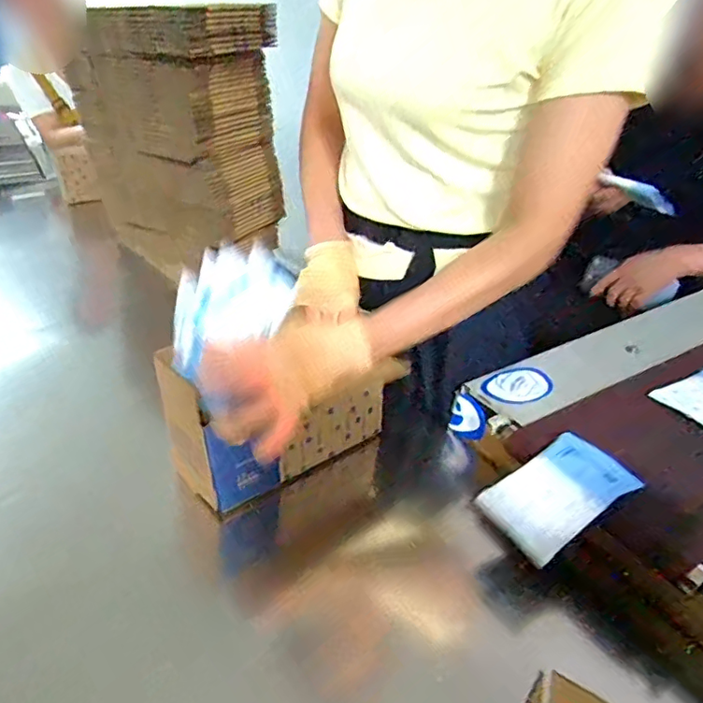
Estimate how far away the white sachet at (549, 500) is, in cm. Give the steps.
Opposite edges: (506, 537), (608, 454)
Physical span ~ 13.2 cm
Span in the image = sqrt((608 - 506)**2 + (537 - 454)**2) = 132 px
Focal length ~ 540 px
Distance from the camera = focal length * physical span / span in the image = 540 * 13.2 / 132 = 54.0 cm
